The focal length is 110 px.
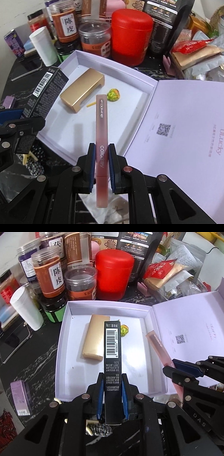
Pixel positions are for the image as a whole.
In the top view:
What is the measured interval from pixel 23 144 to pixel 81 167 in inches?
3.38

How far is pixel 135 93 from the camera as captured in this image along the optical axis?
0.891 feet

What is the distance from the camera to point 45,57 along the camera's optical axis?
0.274 meters

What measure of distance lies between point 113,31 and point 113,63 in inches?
3.35

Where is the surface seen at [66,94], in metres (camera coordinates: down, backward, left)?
(-0.037, -0.223, 0.094)

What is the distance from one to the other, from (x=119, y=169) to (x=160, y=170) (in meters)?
0.076

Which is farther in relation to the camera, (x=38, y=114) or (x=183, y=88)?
(x=183, y=88)

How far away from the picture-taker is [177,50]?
0.243m

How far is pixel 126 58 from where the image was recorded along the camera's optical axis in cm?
28.0

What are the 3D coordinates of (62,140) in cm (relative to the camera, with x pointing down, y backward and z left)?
(6.2, -22.5, 10.6)

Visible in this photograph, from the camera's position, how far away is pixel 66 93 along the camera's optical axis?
0.735ft

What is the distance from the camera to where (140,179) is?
6.4 cm

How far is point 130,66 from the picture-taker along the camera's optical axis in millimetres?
305

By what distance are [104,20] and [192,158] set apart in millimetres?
306

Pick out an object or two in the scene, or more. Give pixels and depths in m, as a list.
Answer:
- green-yellow lollipop (113,95): 0.244 m
- slim pink lipstick tube (102,138): 0.116 m
- white cylinder (44,45): 0.238 m
- gold block (81,88): 0.229 m
- barcode (43,84): 0.110 m
- open white box (74,60): 0.275 m

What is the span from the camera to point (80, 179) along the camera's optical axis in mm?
66

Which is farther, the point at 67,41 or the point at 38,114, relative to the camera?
the point at 67,41

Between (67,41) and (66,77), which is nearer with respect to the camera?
(66,77)
